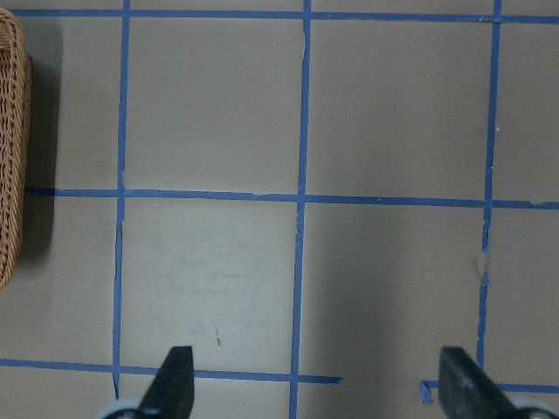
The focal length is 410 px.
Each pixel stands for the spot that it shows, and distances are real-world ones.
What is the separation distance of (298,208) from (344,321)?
160 mm

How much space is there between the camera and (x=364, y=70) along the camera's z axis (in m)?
0.51

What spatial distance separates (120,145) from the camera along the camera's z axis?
0.53 meters

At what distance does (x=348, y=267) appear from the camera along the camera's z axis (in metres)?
0.53

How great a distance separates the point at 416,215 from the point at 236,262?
239 mm

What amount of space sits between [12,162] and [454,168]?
53.8cm

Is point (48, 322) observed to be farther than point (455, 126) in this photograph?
Yes

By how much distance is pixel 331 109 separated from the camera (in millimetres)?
516

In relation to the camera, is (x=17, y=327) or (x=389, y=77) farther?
(x=17, y=327)

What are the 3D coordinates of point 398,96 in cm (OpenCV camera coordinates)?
(14.0, -14.0, 51.2)

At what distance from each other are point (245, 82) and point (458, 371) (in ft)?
1.50

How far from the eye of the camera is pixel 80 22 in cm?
52.0

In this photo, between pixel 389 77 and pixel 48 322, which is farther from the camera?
pixel 48 322

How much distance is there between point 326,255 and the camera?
0.53 metres

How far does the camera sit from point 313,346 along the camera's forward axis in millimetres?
534

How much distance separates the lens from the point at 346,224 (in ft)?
1.72

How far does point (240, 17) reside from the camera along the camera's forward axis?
513 mm

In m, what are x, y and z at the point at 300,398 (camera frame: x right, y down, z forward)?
(0.018, 0.251, 0.538)

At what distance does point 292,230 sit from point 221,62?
0.23 m

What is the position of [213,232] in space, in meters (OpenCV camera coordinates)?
(-0.095, 0.032, 0.532)

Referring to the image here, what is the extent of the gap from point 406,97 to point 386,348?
32.3cm
